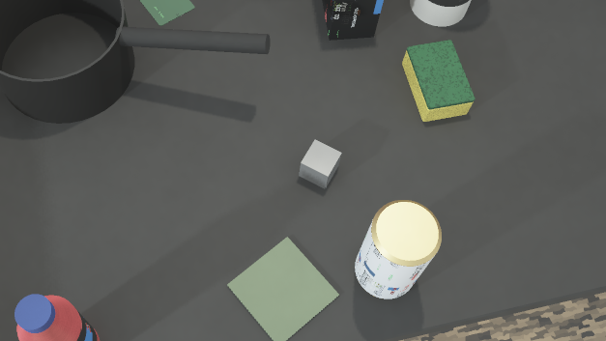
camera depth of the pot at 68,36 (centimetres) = 85.6
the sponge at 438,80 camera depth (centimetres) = 82.5
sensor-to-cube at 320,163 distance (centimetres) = 76.9
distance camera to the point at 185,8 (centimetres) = 89.1
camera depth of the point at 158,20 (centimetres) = 88.0
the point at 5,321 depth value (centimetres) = 70.4
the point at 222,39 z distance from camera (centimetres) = 73.4
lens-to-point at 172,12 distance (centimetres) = 88.7
